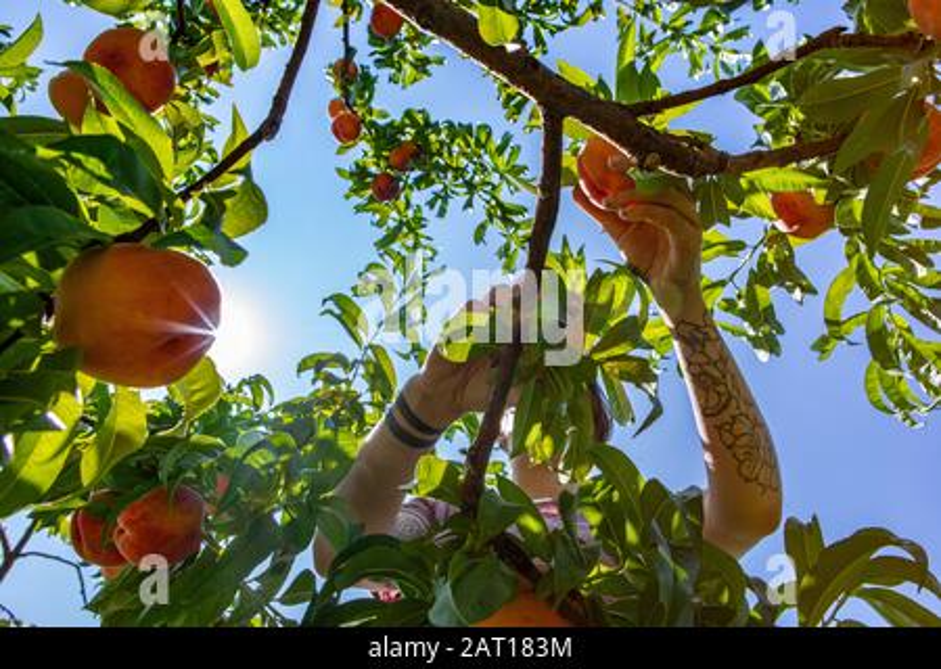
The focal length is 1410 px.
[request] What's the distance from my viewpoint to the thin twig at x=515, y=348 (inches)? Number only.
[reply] 53.7
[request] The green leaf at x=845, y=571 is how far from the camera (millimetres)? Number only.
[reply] 1222
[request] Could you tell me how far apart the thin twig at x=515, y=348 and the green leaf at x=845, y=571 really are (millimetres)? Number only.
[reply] 368
